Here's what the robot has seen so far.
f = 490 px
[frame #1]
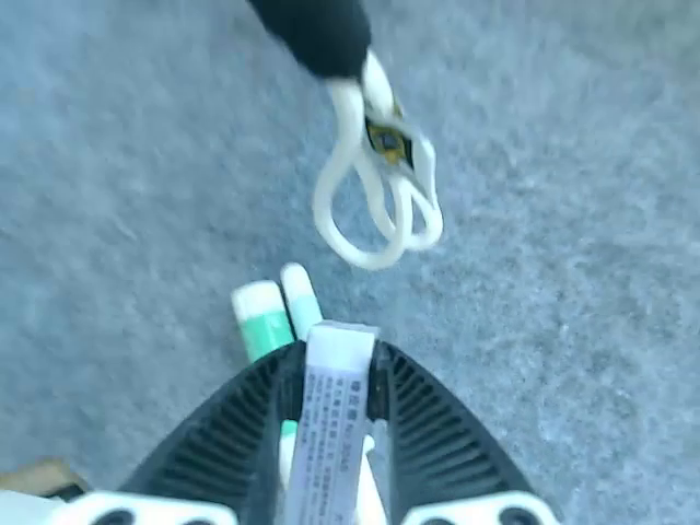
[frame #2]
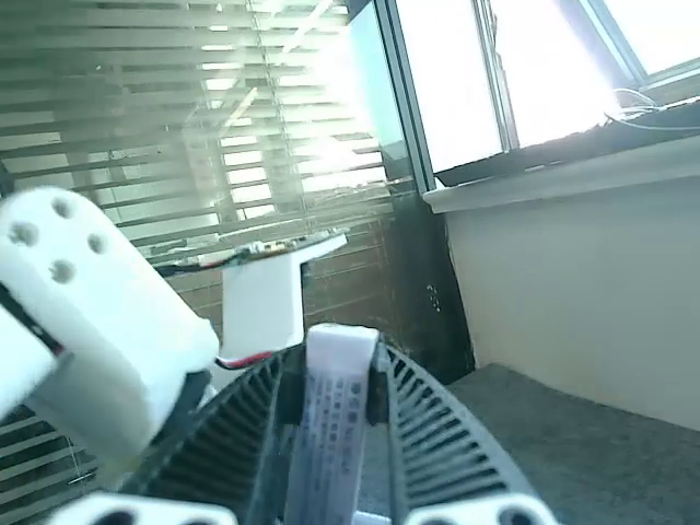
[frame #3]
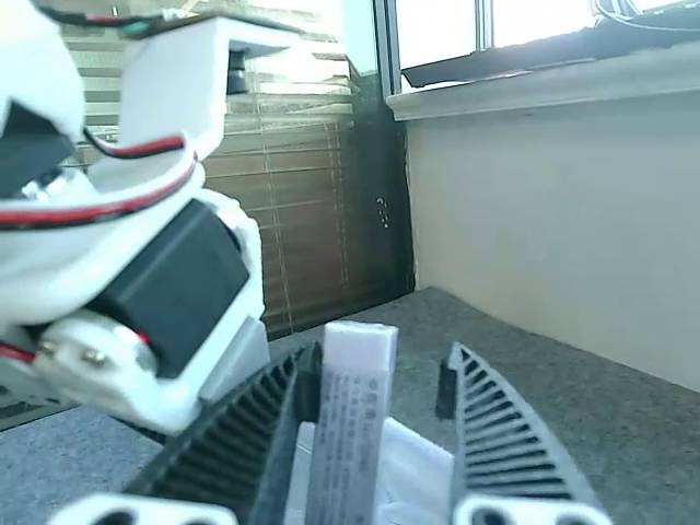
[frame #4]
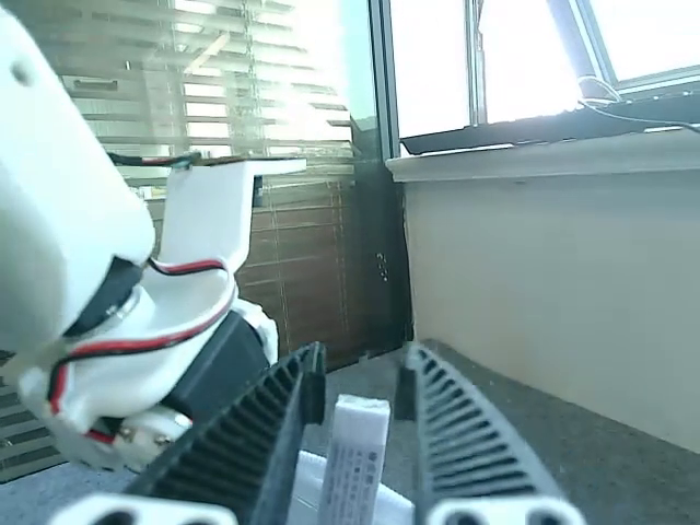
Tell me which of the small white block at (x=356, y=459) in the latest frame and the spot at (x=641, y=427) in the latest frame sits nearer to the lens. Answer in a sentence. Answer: Of the small white block at (x=356, y=459) in the latest frame and the spot at (x=641, y=427) in the latest frame, the shallower in depth is the small white block at (x=356, y=459) in the latest frame.
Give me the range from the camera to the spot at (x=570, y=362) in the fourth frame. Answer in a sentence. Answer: Seen from the camera, the spot at (x=570, y=362) in the fourth frame lies at a depth of 51.3 centimeters.
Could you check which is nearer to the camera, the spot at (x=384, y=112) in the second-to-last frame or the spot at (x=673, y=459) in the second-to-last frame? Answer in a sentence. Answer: Of the spot at (x=384, y=112) in the second-to-last frame and the spot at (x=673, y=459) in the second-to-last frame, the camera is closer to the spot at (x=673, y=459) in the second-to-last frame.
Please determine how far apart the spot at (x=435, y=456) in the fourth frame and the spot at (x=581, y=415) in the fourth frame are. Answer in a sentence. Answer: The estimated distance from the spot at (x=581, y=415) in the fourth frame to the spot at (x=435, y=456) in the fourth frame is 47.0 centimeters.
